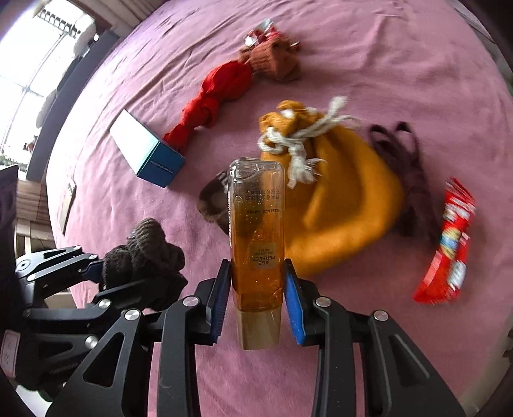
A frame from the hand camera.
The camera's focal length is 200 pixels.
[request] Looking at the amber plastic bottle near (255,183), how wide is it?
[reply] 0.028 meters
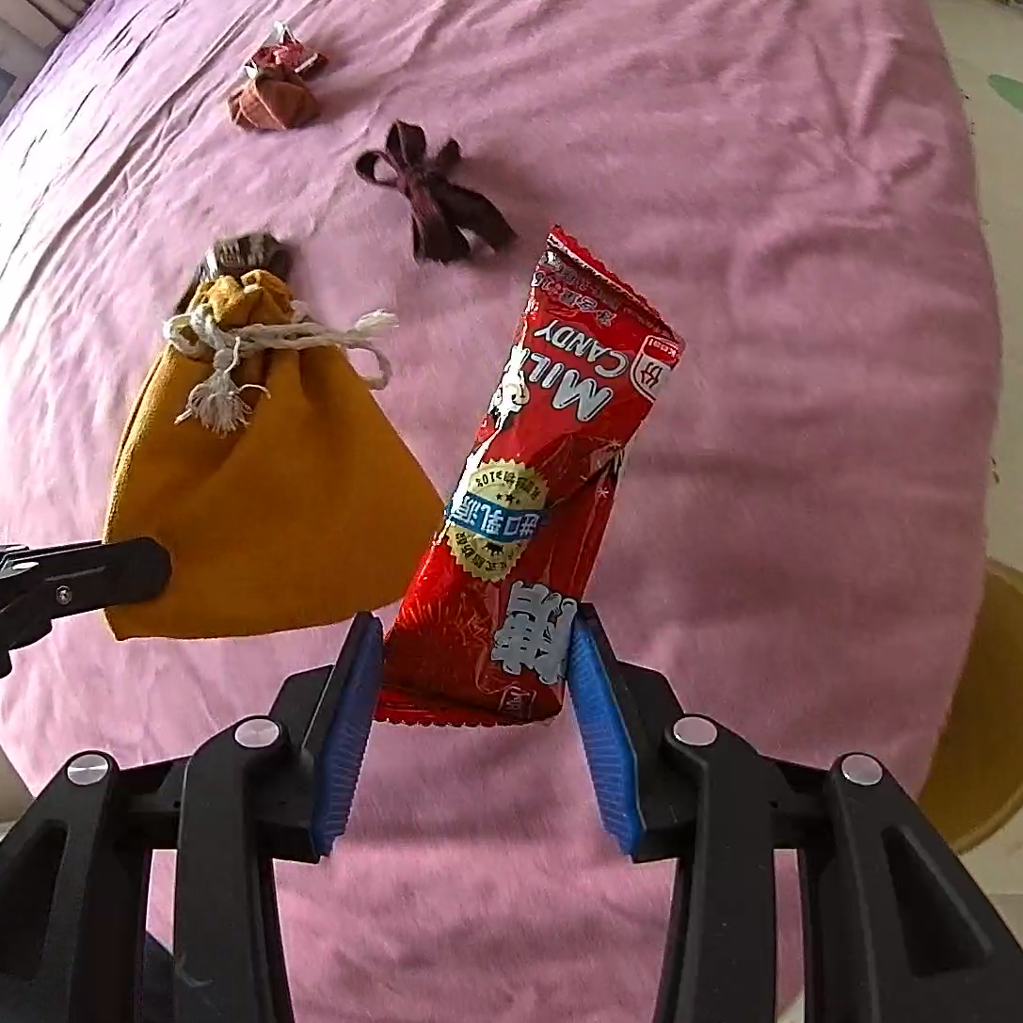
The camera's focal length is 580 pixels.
[request] Looking at the red candy wrapper near (476,647), how wide is it?
[reply] 0.030 meters
